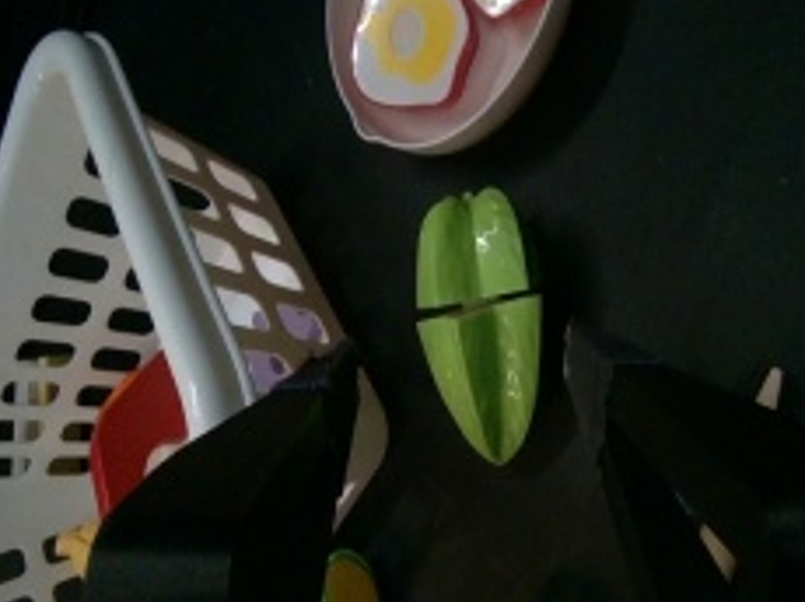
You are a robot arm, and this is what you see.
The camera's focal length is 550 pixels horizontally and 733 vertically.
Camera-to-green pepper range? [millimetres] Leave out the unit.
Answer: 201
